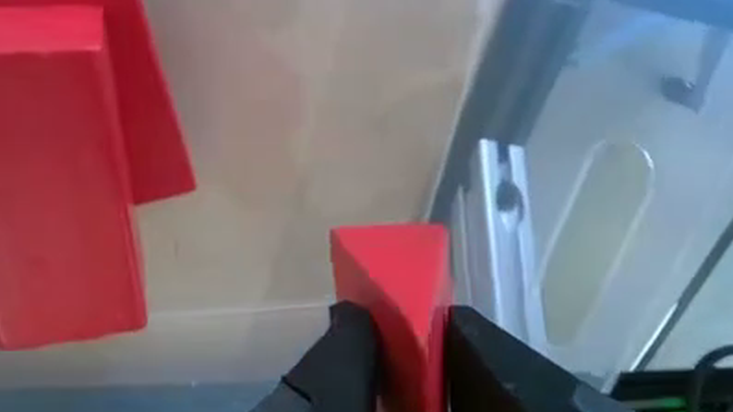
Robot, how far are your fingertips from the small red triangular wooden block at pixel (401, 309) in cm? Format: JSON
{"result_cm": 2.2}
